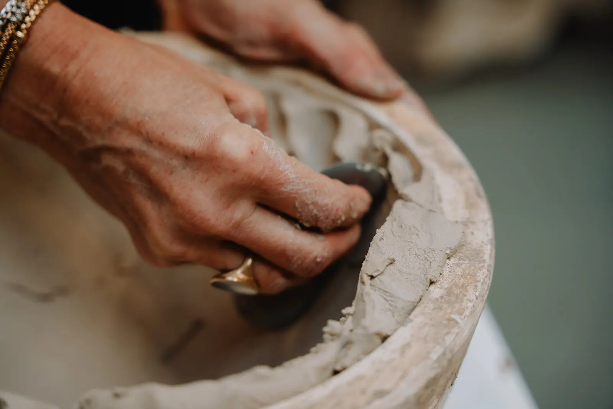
Identify the one closer to the camera: the spot at [187, 301] or the spot at [55, 142]. Answer: spot at [55, 142]
Identify the one closer to the camera: the spot at [63, 229] or the spot at [81, 52]. Answer: spot at [81, 52]
Is the gold ring located at [238, 280] more distant from the camera than 0.2 m? (yes/no) Answer: Yes
For the log: distance between the spot at [63, 229] and the gold ring located at [238, 280], in m? Digits only. Answer: 0.123
